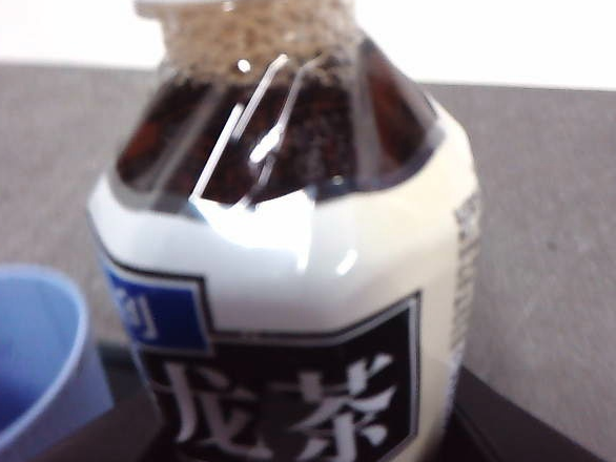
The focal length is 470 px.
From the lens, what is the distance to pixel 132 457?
0.228ft

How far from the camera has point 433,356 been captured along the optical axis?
0.068m

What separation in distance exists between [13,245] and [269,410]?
39.4 centimetres

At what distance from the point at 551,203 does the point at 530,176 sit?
4.3cm

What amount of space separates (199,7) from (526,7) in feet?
1.822

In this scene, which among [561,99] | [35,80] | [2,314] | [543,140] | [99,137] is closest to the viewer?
[2,314]

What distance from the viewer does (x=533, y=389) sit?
0.268 m

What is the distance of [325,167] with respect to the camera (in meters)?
0.057

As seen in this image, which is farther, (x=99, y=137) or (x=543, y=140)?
(x=99, y=137)

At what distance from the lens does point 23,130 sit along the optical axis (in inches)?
21.16

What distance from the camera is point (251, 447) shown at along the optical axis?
67mm

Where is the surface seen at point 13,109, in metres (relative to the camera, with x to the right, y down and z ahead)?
(-0.360, -0.148, 0.583)

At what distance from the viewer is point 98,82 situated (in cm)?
64.5

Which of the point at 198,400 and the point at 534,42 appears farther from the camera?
the point at 534,42

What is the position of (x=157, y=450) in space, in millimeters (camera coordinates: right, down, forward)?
(-24, 34, 75)

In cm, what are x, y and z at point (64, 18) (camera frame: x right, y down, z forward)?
(-30.6, -26.8, 59.9)

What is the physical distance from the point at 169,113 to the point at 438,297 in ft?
0.140

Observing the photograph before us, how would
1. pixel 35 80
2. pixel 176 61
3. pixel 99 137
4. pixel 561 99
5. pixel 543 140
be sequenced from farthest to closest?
1. pixel 35 80
2. pixel 561 99
3. pixel 99 137
4. pixel 543 140
5. pixel 176 61

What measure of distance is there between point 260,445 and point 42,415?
0.355ft

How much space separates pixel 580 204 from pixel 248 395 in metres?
0.419

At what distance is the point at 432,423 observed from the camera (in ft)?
0.248

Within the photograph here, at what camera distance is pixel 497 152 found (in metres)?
0.473

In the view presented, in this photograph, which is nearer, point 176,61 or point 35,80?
point 176,61
